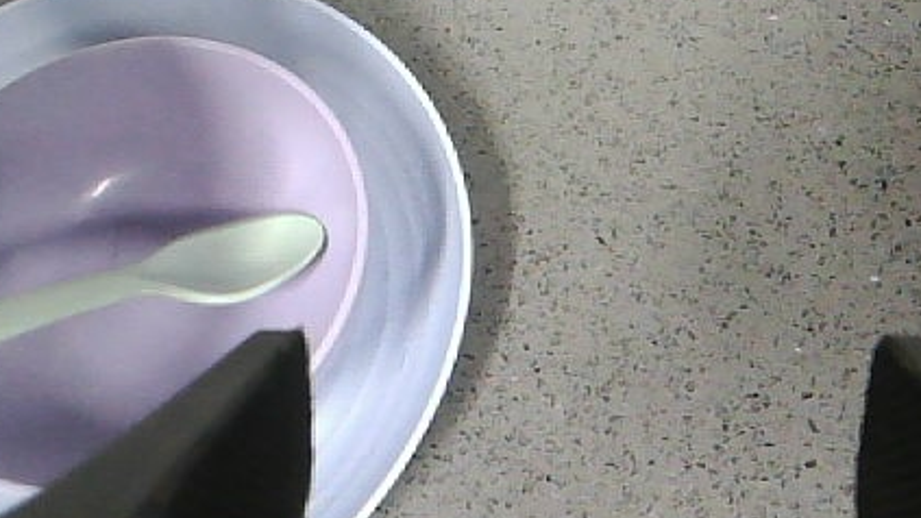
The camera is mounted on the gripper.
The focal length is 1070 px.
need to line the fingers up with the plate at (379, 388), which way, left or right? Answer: left
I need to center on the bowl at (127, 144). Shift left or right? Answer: left
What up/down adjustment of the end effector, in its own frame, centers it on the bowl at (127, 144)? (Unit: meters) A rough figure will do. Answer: 0.05 down
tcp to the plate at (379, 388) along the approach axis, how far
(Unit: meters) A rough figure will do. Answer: 0.17
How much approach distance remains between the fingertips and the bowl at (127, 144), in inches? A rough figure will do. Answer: 9
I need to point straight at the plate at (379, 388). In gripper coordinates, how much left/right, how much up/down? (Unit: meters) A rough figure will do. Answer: 0.06 left, 0.11 down
